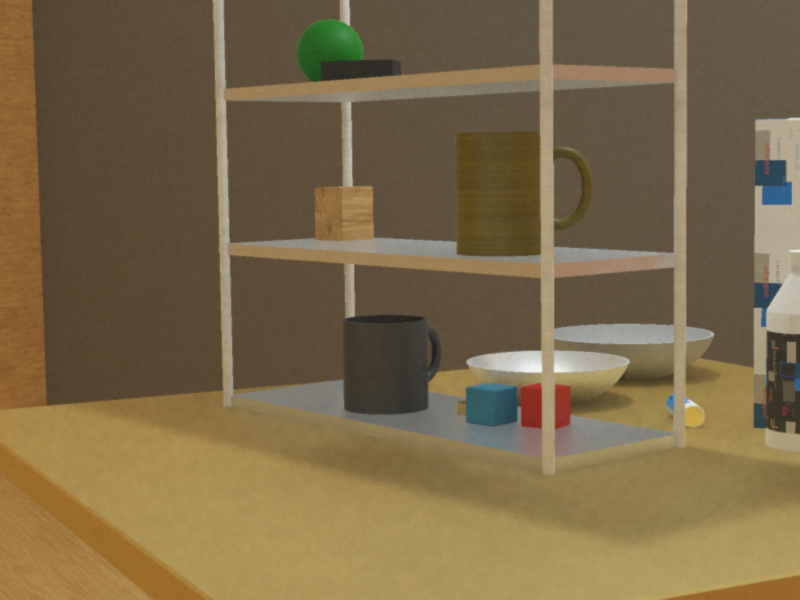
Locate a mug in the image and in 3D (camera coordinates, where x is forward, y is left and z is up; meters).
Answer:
(506, 193), at (1.282, -0.089, 0.089)

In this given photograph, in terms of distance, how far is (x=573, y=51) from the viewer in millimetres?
4633

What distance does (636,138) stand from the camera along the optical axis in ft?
14.976

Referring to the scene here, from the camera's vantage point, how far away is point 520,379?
1.487m

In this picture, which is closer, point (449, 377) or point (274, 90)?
point (274, 90)

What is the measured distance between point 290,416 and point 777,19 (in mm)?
3226

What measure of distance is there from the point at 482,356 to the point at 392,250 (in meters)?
0.256

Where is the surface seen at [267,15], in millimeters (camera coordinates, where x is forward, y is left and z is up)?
(5132, 446, 957)

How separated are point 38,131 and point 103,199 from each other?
386 millimetres

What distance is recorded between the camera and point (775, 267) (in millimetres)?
1368

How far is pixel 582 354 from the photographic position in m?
1.622

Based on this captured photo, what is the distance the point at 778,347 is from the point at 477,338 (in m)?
3.593

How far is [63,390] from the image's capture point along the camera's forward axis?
5.700m

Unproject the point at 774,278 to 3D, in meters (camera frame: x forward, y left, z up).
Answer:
(1.369, -0.336, 0.019)

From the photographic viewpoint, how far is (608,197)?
15.167 feet

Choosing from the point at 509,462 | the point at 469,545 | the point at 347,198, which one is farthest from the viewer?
the point at 347,198

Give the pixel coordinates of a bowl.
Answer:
[564,361]

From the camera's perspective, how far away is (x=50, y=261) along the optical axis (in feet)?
18.611

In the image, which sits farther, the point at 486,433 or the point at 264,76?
the point at 264,76
